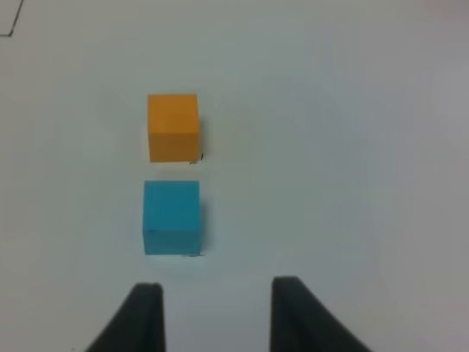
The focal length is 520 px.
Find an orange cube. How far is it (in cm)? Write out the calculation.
Location: (174, 126)
Endpoints: (173, 94), (173, 162)
Size in the image = 162 - 94 = 68 px
Physical size ~ 5.6 cm
Distance = focal length * physical size / size in the image = 520 * 5.6 / 68 = 42.8 cm
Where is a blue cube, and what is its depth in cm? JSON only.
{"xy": [172, 216], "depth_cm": 36.6}
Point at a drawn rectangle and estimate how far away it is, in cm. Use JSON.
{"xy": [11, 34], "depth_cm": 52.3}
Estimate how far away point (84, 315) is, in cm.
36.5
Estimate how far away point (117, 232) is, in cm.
40.2
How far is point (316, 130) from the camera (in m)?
0.47
